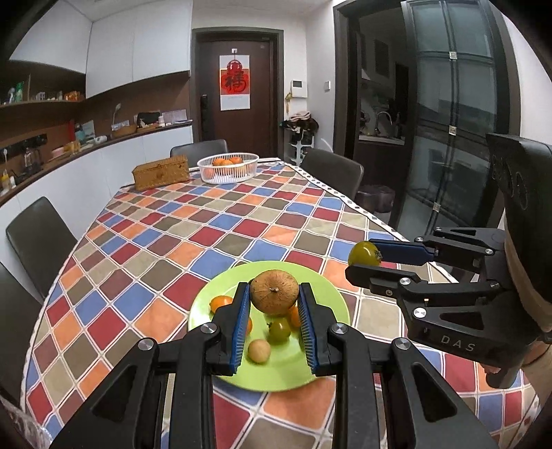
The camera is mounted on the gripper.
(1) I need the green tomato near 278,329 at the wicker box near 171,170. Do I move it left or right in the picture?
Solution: left
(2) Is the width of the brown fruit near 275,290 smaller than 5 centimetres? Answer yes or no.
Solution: Yes.
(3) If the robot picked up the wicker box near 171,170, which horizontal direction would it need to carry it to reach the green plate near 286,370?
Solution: right
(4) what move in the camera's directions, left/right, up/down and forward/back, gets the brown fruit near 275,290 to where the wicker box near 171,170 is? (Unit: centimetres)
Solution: 43.0 to the left, then 29.8 up, then 68.5 forward
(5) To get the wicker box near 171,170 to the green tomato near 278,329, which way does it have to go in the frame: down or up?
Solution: down
